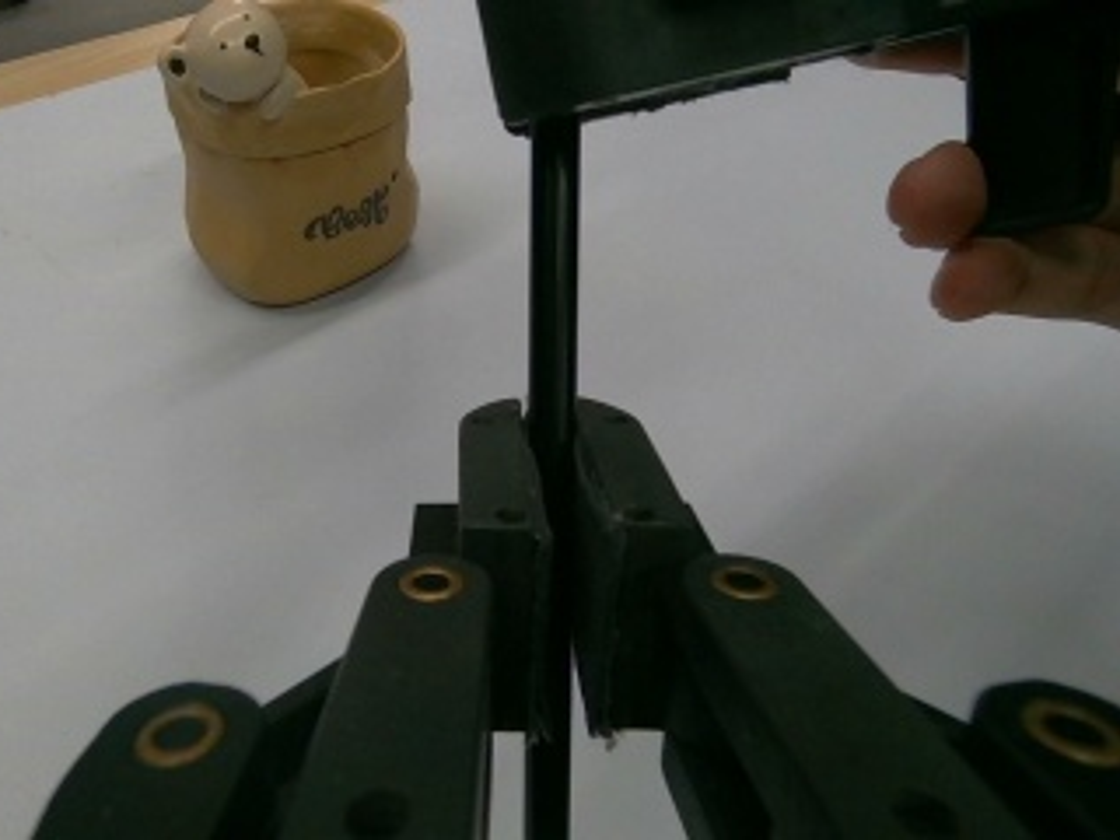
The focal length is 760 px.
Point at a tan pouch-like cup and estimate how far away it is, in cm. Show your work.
Location: (302, 187)
Edges: (188, 164), (403, 140)
Size in pixels = sqrt((403 - 188)^2 + (164 - 140)^2) = 216 px
True size ≈ 7.0 cm
Distance = focal length * true size / size in pixels = 760 * 7.0 / 216 = 24.6 cm
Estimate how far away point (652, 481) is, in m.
0.08
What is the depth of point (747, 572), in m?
0.07
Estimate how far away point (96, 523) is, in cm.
21.7
